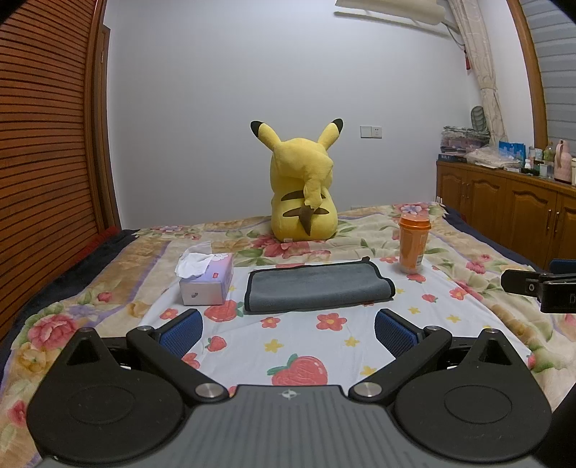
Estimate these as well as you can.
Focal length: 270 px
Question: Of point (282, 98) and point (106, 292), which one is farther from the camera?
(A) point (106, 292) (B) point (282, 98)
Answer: B

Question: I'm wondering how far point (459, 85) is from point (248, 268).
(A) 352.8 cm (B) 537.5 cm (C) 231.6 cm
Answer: C

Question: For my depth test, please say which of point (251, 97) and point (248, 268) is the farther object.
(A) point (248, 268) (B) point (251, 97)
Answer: B

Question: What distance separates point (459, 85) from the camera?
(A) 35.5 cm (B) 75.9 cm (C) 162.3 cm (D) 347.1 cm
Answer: C

